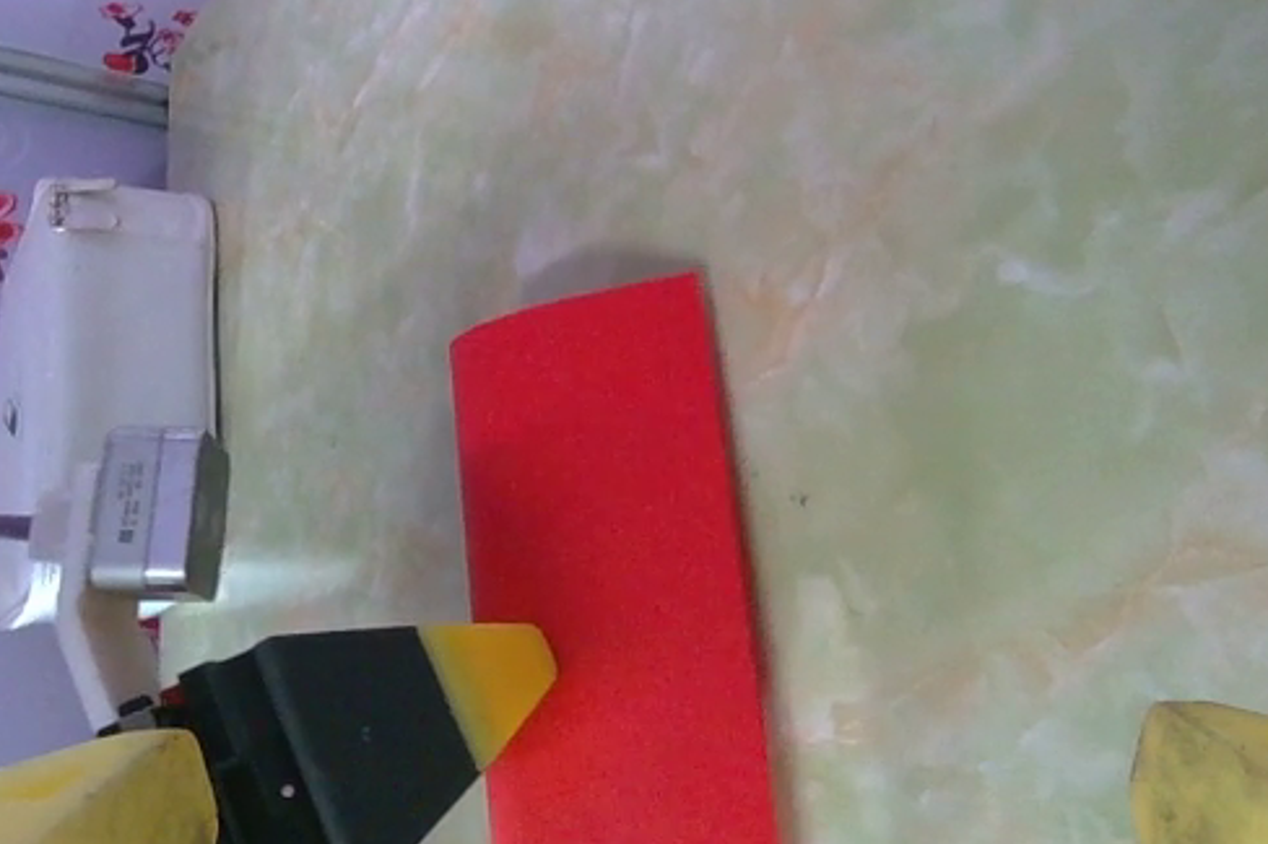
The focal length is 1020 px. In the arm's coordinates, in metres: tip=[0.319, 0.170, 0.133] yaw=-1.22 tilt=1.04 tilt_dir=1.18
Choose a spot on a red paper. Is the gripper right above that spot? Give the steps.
Red paper: at (632, 801)
Going straight down, the gripper lands at: (1238, 663)
Gap right in the picture ≈ -0.131 m
Gap up in the picture ≈ -0.037 m
Picture right, in the arm's axes = (cos(yaw), sin(yaw)) = (cos(-1.22), sin(-1.22)) = (0.344, -0.939)
Picture up, in the arm's axes = (-sin(yaw), cos(yaw)) = (0.939, 0.344)
Move = gap right * picture right + gap up * picture up = -0.131 * (0.344, -0.939) + (-0.037) * (0.939, 0.344) = (-0.080, 0.110) m
New position = tip + move = (0.319, 0.170) + (-0.080, 0.110) = (0.239, 0.280) m
Length of the move = sqrt((-0.080)^2 + 0.110^2) = 0.136 m
Lined up (within 0.02 m)? 0.136 >= 0.02, so no
